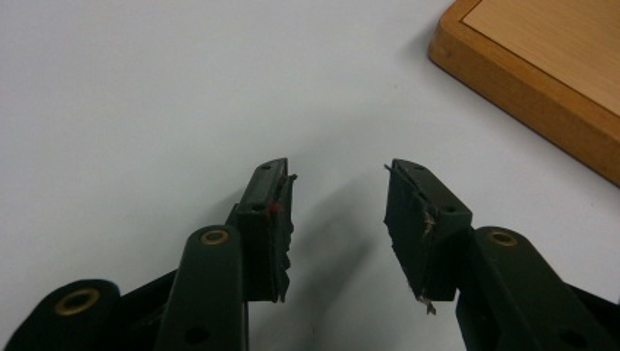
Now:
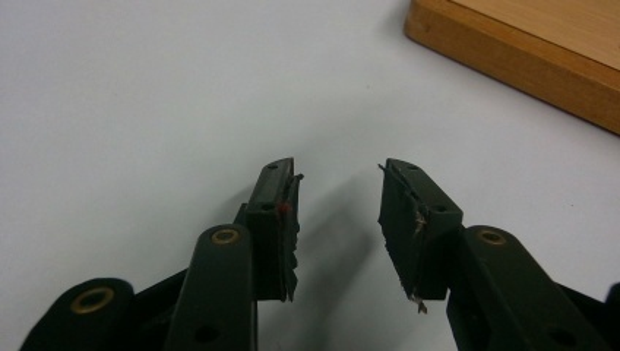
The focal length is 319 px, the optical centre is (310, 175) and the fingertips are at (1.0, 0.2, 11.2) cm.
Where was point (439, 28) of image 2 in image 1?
[460, 56]
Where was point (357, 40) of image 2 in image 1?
[382, 58]
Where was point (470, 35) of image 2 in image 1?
[488, 67]
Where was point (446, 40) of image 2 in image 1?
[466, 68]
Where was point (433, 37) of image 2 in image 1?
[454, 63]
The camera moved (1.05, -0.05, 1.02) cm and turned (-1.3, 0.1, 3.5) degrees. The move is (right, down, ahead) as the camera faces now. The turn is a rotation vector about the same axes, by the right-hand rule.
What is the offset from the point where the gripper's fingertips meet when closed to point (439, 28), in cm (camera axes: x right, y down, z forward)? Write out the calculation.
In image 1: (460, 56)
Lens distortion: small
With the camera's turn undone = (460, 56) rotated by (1.3, -0.1, -3.5) degrees = (453, 39)
Disparity in x = 453 - 439 = 14 px
Pixels from centre = 453 - 310 = 143 px
Depth = (focal length * move right - pixels from centre * move ahead) / disparity = (319 * 1.05 - 143 * 1.02) / 14 = (334.95 - 145.86) / 14 = 189.09 / 14 = 13.5 cm
Right of the camera = (x - centre x) * depth / focal length = (439 - 310) * 13.5 / 319 = 5.5 cm
Down from the camera = (y - centre y) * depth / focal length = (28 - 175) * 13.5 / 319 = -6.2 cm
Offset = (right, down, depth) - fingertips = (5.5, -6.2, 13.5) - (1.0, 0.2, 11.2) = (4.5, -6.4, 2.3) cm
Between the fingers? no
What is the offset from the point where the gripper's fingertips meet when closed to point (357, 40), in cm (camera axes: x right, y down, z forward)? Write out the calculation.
In image 1: (382, 58)
Lens distortion: small
With the camera's turn undone = (382, 58) rotated by (1.3, -0.1, -3.5) degrees = (374, 46)
Disparity in x = 374 - 357 = 17 px
Pixels from centre = 374 - 310 = 64 px
Depth = (focal length * move right - pixels from centre * move ahead) / disparity = (319 * 1.05 - 64 * 1.02) / 17 = (334.95 - 65.28) / 17 = 269.67 / 17 = 15.9 cm
Right of the camera = (x - centre x) * depth / focal length = (357 - 310) * 15.9 / 319 = 2.3 cm
Down from the camera = (y - centre y) * depth / focal length = (40 - 175) * 15.9 / 319 = -6.7 cm
Offset = (right, down, depth) - fingertips = (2.3, -6.7, 15.9) - (1.0, 0.2, 11.2) = (1.3, -6.9, 4.7) cm
Between the fingers? no
